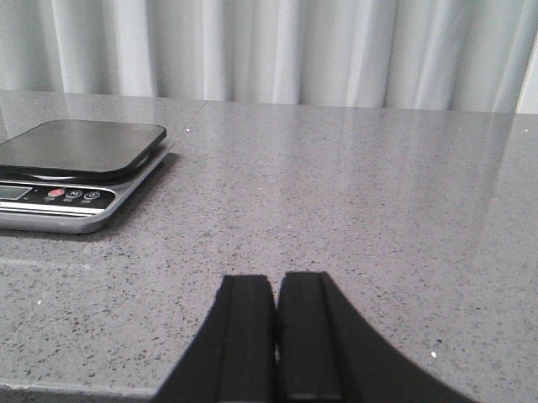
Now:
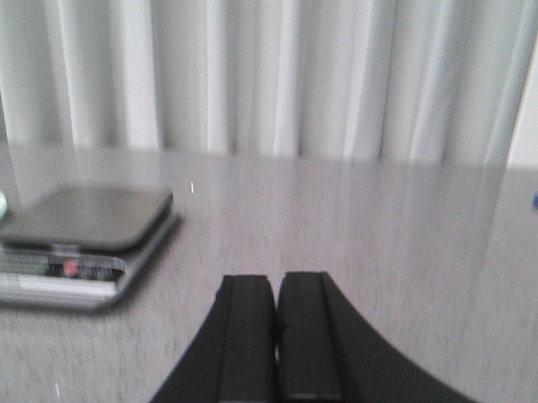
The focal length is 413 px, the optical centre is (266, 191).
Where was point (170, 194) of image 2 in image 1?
[163, 130]
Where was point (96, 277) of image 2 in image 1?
[83, 203]
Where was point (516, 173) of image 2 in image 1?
[527, 116]
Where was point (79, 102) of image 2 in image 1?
[68, 45]
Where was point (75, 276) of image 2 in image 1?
[60, 202]
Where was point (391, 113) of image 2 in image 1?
[397, 56]
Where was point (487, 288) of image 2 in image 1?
[497, 217]
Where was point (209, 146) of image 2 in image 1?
[206, 93]
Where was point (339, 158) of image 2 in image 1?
[341, 104]
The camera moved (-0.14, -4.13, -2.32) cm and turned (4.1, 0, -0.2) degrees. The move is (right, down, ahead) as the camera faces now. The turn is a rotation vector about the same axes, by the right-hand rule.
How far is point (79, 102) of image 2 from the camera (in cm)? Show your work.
Same point in image 1: (68, 45)
Lens distortion: small
Without the rotation = (68, 45) rotated by (-4.1, 0, 0.2) degrees = (73, 77)
Shift in y = 77 - 102 = -25 px
Pixels from centre = 77 - 191 = -114 px
Depth = (focal length · move down - pixels from centre · move ahead) / shift = (413 · (-4.13) - (-114) · (-2.32)) / (-25) = (-1705.69 - 264.48) / (-25) = -1970.17 / (-25) = 78.8 cm
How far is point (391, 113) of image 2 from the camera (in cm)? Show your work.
Same point in image 1: (397, 56)
Lens distortion: small
Without the rotation = (397, 56) rotated by (-4.1, 0, 0.2) degrees = (395, 88)
Shift in y = 88 - 113 = -25 px
Pixels from centre = 88 - 191 = -103 px
Depth = (focal length · move down - pixels from centre · move ahead) / shift = (413 · (-4.13) - (-103) · (-2.32)) / (-25) = (-1705.69 - 238.96) / (-25) = -1944.65 / (-25) = 77.8 cm
